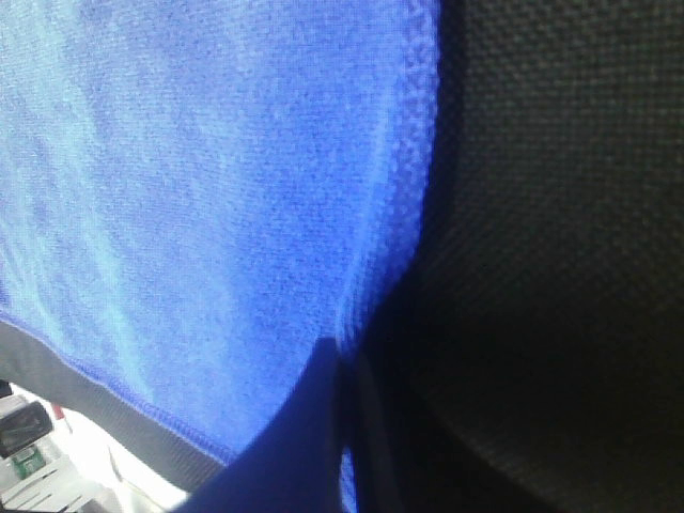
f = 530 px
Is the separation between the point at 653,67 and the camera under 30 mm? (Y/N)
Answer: N
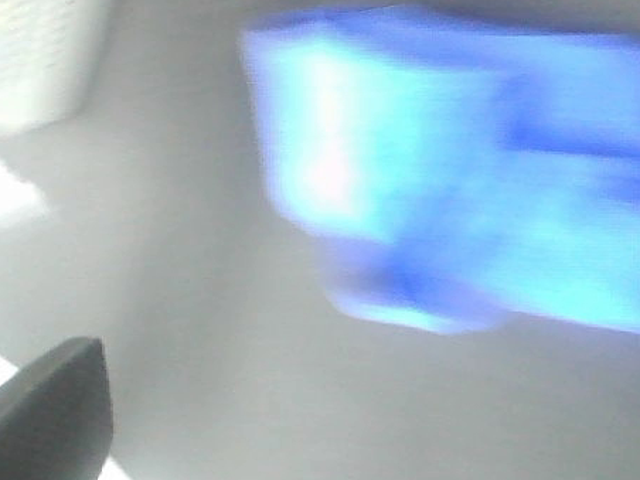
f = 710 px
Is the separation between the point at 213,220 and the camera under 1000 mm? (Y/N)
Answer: Y
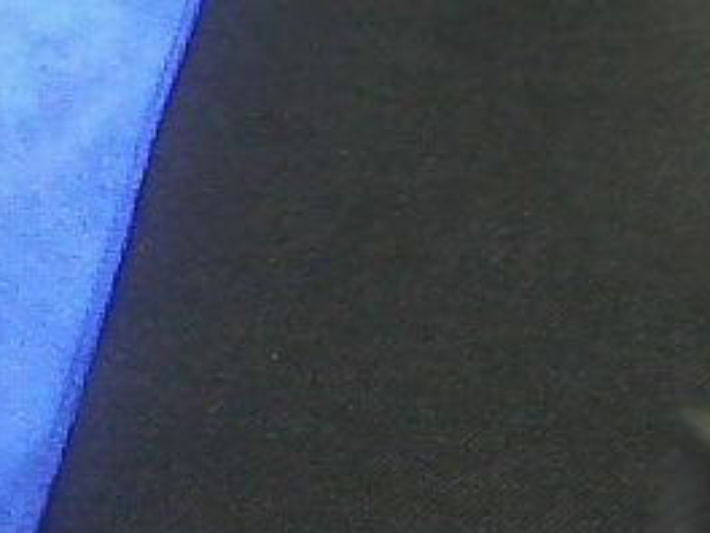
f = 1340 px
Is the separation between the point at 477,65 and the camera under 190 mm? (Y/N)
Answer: N
